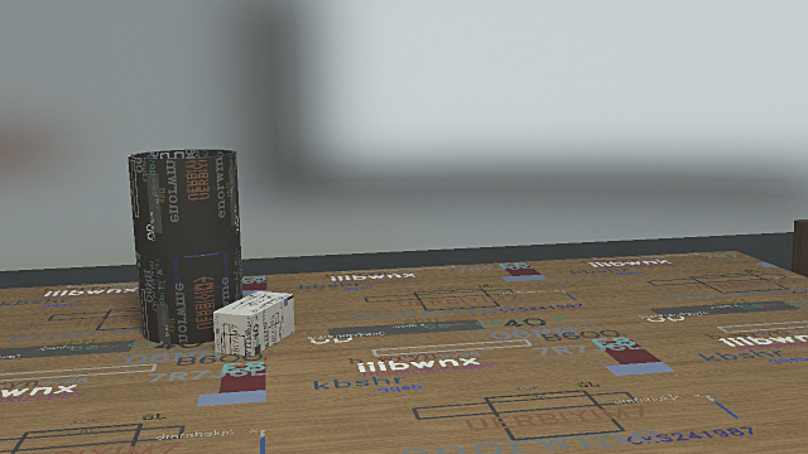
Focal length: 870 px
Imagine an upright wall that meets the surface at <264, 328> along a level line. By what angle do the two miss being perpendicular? 90 deg
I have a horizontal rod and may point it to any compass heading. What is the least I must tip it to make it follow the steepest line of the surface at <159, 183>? 90 deg
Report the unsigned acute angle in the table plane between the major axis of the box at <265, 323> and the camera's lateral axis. 69 deg
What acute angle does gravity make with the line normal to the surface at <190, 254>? 89 deg
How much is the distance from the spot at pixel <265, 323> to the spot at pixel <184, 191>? 5.6 inches
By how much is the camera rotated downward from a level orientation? 10 deg
